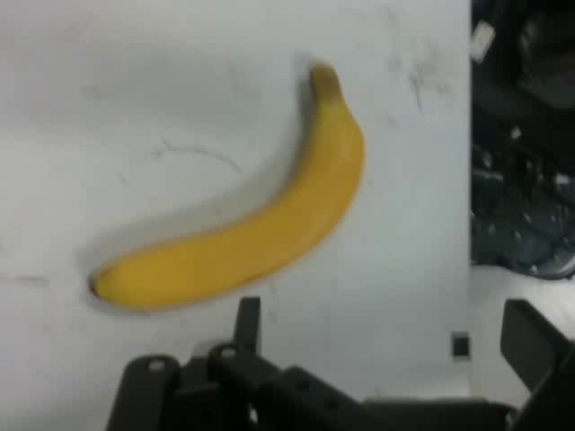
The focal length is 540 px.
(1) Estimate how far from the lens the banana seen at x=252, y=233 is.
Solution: about 0.331 m
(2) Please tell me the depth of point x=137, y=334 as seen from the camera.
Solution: about 0.349 m
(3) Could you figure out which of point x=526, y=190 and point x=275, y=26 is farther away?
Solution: point x=526, y=190
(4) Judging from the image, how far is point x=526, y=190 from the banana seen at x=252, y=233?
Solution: about 0.936 m
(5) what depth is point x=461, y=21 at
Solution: about 0.367 m
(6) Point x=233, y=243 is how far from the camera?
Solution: about 0.328 m
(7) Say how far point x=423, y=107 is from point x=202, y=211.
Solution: about 0.164 m
